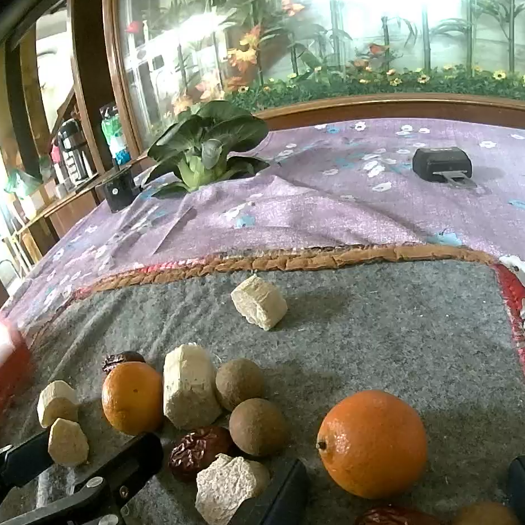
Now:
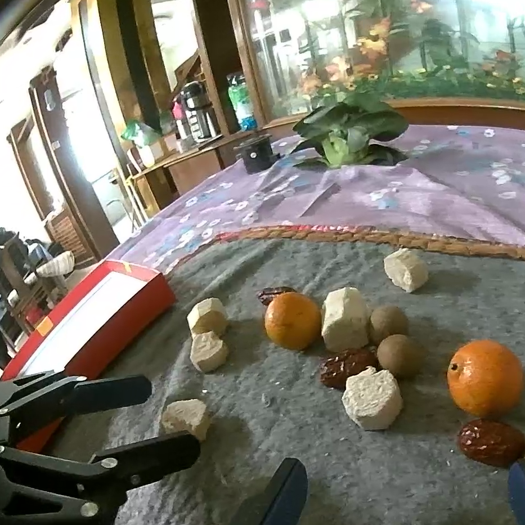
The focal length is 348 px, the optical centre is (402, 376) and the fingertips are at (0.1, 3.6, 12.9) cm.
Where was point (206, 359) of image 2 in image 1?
[69, 452]
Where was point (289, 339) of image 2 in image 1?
[131, 424]
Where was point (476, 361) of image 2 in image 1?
[352, 433]
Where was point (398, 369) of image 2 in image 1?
[258, 449]
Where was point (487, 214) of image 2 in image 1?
[357, 212]
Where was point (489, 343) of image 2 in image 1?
[368, 397]
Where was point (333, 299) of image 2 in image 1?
[170, 363]
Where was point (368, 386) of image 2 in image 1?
[222, 484]
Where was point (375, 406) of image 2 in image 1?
[235, 512]
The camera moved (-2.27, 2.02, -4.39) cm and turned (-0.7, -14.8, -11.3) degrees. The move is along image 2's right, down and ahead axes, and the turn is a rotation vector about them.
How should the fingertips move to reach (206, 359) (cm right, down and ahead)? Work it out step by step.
Same point in image 1: (69, 452)
Lens distortion: too large to triangulate
Depth by eye: about 19.0 cm
Right of the camera: about -12.2 cm
Down from the camera: about -1.0 cm
From the fingertips = (right, down, depth) - fingertips = (-12.2, -1.0, 19.0) - (0.1, 3.6, 12.9) = (-12.3, -4.6, 6.1) cm
Between the fingers? no
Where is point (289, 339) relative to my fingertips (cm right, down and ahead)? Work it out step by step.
Same point in image 1: (131, 424)
Lens distortion: too large to triangulate
Depth by eye: about 18.5 cm
Right of the camera: about -6.3 cm
Down from the camera: about -2.1 cm
From the fingertips = (right, down, depth) - fingertips = (-6.3, -2.1, 18.5) - (0.1, 3.6, 12.9) = (-6.4, -5.7, 5.6) cm
Between the fingers? no
